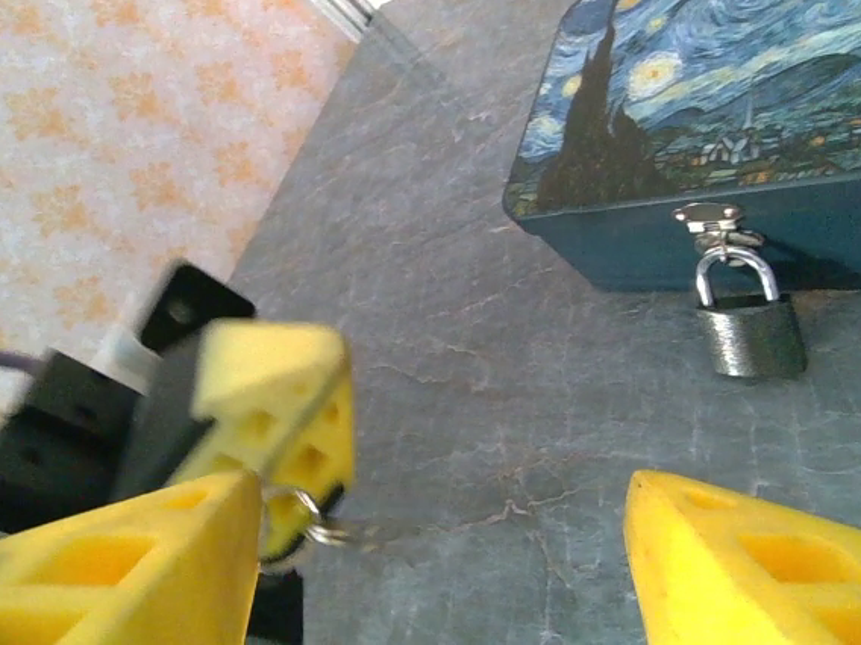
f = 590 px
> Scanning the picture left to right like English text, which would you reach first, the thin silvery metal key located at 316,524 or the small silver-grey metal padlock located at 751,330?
the thin silvery metal key
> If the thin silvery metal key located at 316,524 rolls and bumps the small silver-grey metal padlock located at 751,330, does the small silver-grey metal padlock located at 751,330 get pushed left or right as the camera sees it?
right
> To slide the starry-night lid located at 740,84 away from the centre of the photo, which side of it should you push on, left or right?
left
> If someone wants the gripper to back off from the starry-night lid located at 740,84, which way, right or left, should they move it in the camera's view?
left
